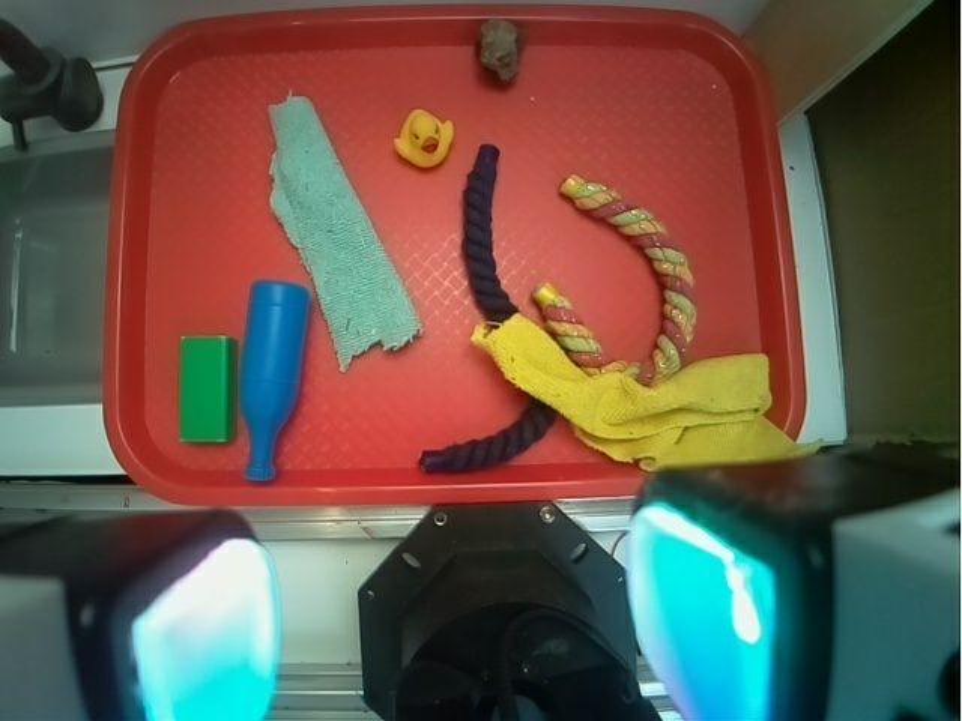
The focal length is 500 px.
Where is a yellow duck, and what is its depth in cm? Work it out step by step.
Location: (426, 138)
Opposite edges: (412, 164), (438, 117)
Span in pixels = √((438 - 412)² + (164 - 117)²) = 54 px
Physical span ≈ 3.2 cm
Distance from the camera = focal length · physical span / span in pixels = 500 · 3.2 / 54 = 29.6 cm
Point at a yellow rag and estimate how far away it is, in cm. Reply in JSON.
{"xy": [662, 406], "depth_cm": 27.7}
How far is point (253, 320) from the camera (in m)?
0.272
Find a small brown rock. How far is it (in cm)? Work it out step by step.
Location: (502, 47)
Opposite edges: (480, 50), (519, 52)
Span in pixels = √((519 - 480)² + (52 - 50)²) = 39 px
Physical span ≈ 2.3 cm
Distance from the camera = focal length · physical span / span in pixels = 500 · 2.3 / 39 = 29.5 cm
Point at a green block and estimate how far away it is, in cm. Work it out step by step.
Location: (208, 391)
Opposite edges: (208, 337), (208, 443)
Span in pixels = 443 - 337 = 106 px
Physical span ≈ 6.0 cm
Distance from the camera = focal length · physical span / span in pixels = 500 · 6.0 / 106 = 28.3 cm
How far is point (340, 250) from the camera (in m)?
0.291
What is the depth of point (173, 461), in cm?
28.4
